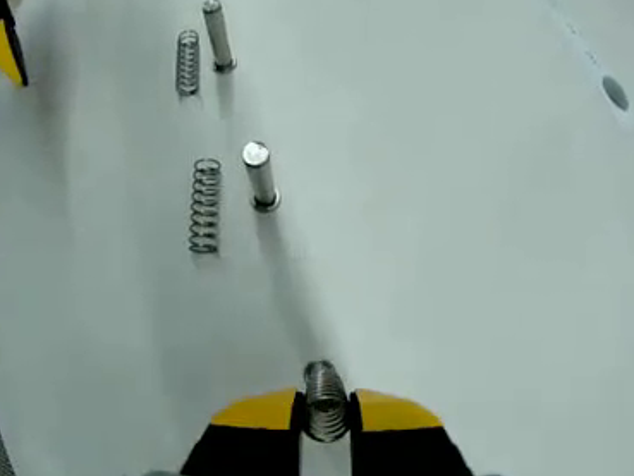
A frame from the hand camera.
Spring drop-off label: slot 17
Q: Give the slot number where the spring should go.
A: The spring should go in slot 17.
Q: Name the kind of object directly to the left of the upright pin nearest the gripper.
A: A coiled metal spring
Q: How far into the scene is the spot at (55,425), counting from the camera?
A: Its depth is about 6.4 inches.
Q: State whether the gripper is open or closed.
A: The gripper is closed on a metal spring.
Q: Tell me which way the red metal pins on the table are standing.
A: The pins are standing upright, but they are silver rather than red.
